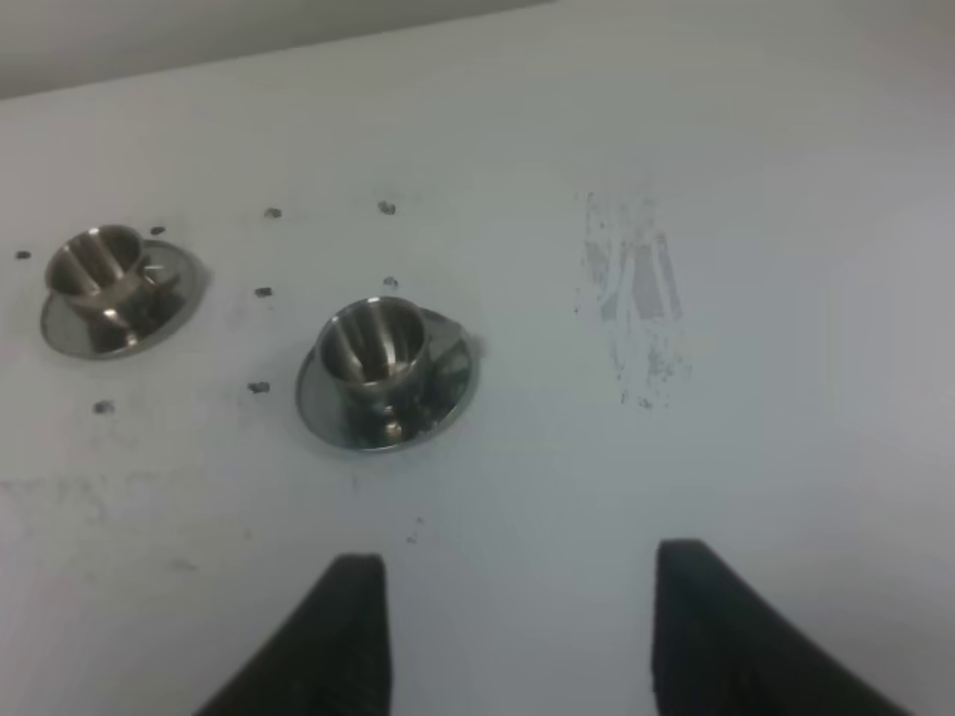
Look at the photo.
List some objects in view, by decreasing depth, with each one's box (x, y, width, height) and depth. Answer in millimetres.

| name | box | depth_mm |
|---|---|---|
| metal saucer | [40, 240, 164, 119] | 543 |
| metal cup | [46, 225, 111, 106] | 524 |
| metal cup | [315, 297, 115, 124] | 459 |
| metal saucer | [295, 309, 183, 143] | 456 |

